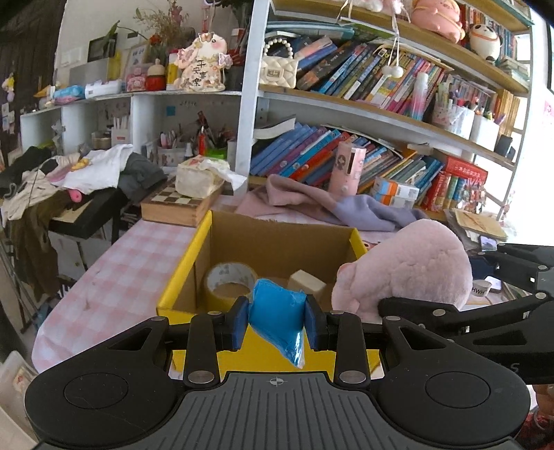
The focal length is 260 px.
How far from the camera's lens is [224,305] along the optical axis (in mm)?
333

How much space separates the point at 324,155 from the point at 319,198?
181 millimetres

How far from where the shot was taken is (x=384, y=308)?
5.53 inches

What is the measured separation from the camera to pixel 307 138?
0.731m

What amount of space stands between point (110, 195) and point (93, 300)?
36.4 cm

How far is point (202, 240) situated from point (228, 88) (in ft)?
1.759

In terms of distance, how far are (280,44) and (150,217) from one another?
0.567 metres

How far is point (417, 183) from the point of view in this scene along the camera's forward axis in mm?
766

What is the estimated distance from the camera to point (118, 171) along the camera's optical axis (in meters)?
0.604

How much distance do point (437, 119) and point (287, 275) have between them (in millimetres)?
656

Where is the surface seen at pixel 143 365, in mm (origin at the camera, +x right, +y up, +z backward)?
(-38, -36, -60)

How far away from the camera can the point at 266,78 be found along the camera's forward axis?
58.9 centimetres

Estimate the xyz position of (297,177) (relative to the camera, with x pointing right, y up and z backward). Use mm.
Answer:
(60, 191, -787)

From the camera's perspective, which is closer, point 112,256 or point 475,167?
point 112,256

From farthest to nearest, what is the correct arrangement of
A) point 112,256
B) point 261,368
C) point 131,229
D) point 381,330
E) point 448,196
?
point 448,196 → point 131,229 → point 112,256 → point 261,368 → point 381,330

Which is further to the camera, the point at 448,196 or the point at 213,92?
the point at 448,196

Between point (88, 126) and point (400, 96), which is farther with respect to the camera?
point (88, 126)

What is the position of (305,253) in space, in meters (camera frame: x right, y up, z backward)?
(0.044, -0.023, -0.419)

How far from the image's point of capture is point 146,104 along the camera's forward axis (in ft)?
2.433

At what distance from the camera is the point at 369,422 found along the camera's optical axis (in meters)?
0.043

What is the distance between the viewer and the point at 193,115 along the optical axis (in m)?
0.889

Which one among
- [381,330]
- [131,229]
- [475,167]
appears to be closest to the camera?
[381,330]

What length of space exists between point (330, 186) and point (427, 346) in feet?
2.318
